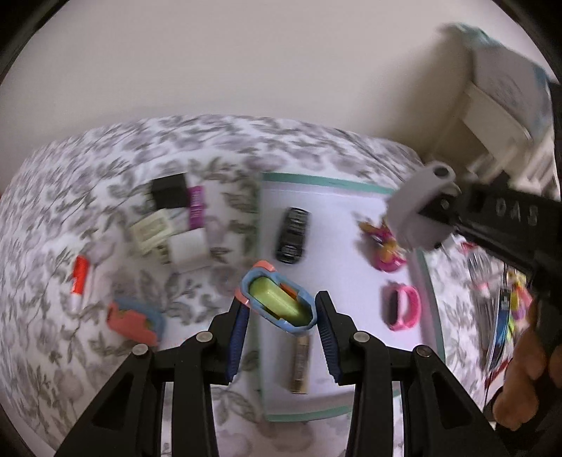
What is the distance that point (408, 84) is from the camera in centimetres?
33.9

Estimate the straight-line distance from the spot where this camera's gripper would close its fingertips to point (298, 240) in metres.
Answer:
0.124

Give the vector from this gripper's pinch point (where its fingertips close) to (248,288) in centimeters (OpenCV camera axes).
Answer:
(-1.5, -1.2, -2.7)

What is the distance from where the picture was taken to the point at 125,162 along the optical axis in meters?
0.303

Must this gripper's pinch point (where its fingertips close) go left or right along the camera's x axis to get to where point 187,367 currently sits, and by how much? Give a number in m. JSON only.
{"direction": "left", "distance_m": 0.031}

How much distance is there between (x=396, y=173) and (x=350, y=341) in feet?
1.401

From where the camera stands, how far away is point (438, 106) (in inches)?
14.56

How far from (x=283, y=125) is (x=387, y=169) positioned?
236 mm

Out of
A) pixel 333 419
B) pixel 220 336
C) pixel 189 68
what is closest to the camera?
pixel 220 336

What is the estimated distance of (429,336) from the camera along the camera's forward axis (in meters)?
0.225

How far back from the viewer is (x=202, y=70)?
1.053 ft

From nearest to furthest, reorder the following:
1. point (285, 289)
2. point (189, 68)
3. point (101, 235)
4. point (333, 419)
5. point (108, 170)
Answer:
point (285, 289)
point (333, 419)
point (101, 235)
point (108, 170)
point (189, 68)

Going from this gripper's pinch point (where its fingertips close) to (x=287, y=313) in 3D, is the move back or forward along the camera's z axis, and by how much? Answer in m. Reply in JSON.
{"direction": "back", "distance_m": 0.028}

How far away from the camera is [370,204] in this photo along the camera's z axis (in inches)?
12.98

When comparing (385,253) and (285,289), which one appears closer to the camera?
(285,289)

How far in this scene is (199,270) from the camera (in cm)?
23.7

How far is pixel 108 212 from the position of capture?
0.250 metres

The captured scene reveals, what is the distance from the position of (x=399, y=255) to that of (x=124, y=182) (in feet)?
1.401

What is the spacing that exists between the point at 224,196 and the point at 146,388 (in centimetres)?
27.1

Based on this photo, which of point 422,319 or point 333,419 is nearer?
point 333,419

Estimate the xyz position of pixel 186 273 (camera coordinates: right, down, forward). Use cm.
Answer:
(-10.9, 3.7, 23.2)

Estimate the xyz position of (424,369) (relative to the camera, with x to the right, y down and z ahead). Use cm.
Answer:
(5.1, 4.5, 5.4)

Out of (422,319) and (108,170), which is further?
(108,170)

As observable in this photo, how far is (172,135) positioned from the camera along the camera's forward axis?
0.350m

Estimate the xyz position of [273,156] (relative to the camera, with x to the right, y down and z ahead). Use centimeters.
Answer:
(-1.2, -14.4, 34.9)

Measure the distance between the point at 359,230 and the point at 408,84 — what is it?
0.404 metres

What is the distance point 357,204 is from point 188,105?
415 millimetres
